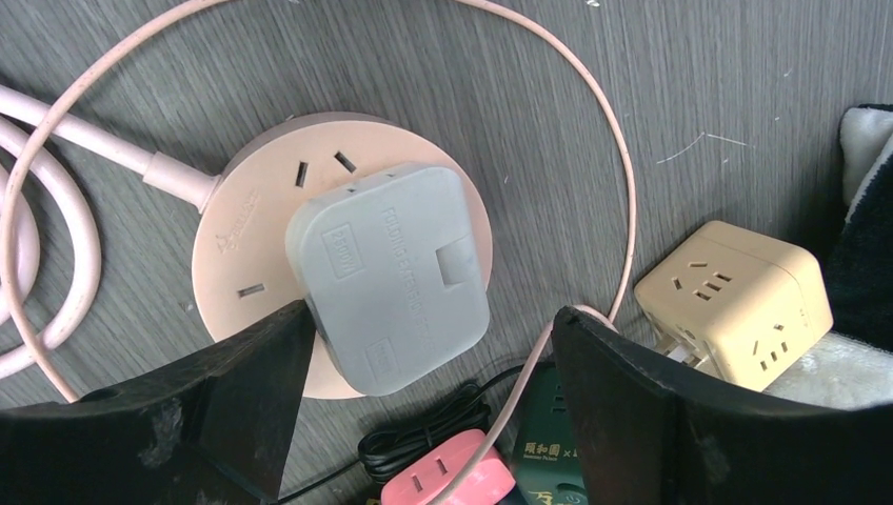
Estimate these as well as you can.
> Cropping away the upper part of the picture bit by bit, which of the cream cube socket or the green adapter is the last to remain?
the green adapter
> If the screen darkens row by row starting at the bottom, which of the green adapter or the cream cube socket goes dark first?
the green adapter
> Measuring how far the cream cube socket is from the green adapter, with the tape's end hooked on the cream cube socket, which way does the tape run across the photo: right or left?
left
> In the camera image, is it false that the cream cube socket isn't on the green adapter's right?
yes
